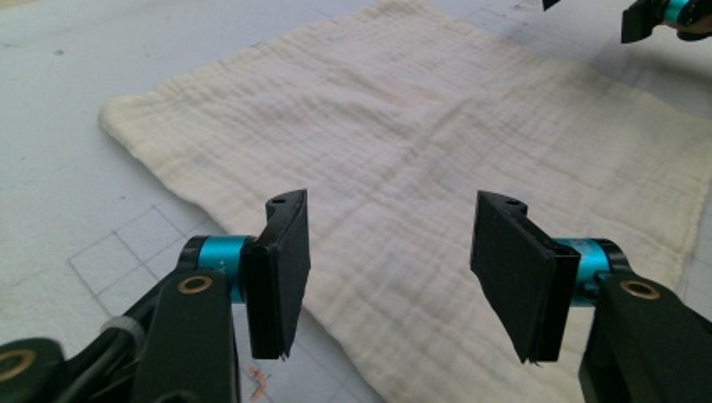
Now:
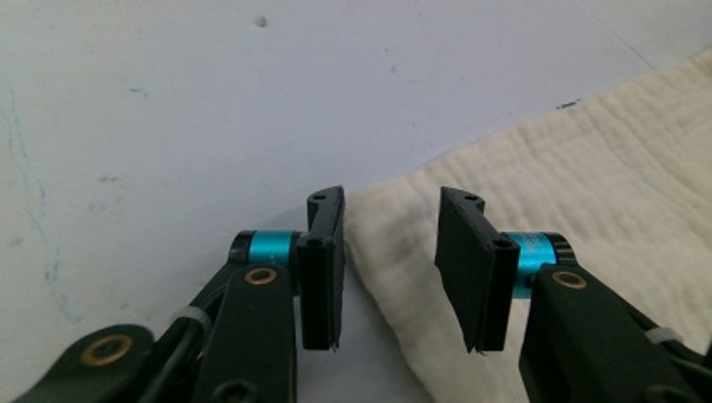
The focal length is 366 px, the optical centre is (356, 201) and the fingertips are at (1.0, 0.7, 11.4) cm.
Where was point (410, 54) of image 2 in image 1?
[159, 46]
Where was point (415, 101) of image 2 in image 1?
[160, 66]
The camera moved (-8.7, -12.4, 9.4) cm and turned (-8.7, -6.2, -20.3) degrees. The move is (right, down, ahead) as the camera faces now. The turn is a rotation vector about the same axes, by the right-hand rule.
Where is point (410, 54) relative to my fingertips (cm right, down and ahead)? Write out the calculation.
Same point in image 1: (159, 46)
Lens distortion: small
Corrected for the turn = (159, 46) rotated by (8.7, 6.2, 20.3) degrees = (269, -72)
Shift in x = 269 − 410 = -141 px
Pixels from centre = 269 − 356 = -87 px
Depth = (focal length × move right − pixels from centre × move ahead) / shift = (366 × (-8.7) − (-87) × 9.4) / (-141) = (-3184.2 − (-817.8)) / (-141) = -2366.4 / (-141) = 16.8 cm
Right of the camera = (x − centre x) × depth / focal length = (410 − 356) × 16.8 / 366 = 2.5 cm
Down from the camera = (y − centre y) × depth / focal length = (54 − 201) × 16.8 / 366 = -6.7 cm
Offset = (right, down, depth) − fingertips = (2.5, -6.7, 16.8) − (1.0, 0.7, 11.4) = (1.5, -7.4, 5.4) cm
Between the fingers? no
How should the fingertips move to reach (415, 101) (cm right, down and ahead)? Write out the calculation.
Same point in image 1: (160, 66)
Lens distortion: small
Corrected for the turn = (160, 66) rotated by (8.7, 6.2, 20.3) degrees = (264, -50)
Shift in x = 264 − 415 = -151 px
Pixels from centre = 264 − 356 = -92 px
Depth = (focal length × move right − pixels from centre × move ahead) / shift = (366 × (-8.7) − (-92) × 9.4) / (-151) = (-3184.2 − (-864.8)) / (-151) = -2319.4 / (-151) = 15.4 cm
Right of the camera = (x − centre x) × depth / focal length = (415 − 356) × 15.4 / 366 = 2.5 cm
Down from the camera = (y − centre y) × depth / focal length = (101 − 201) × 15.4 / 366 = -4.2 cm
Offset = (right, down, depth) − fingertips = (2.5, -4.2, 15.4) − (1.0, 0.7, 11.4) = (1.5, -4.9, 4.0) cm
Between the fingers? no
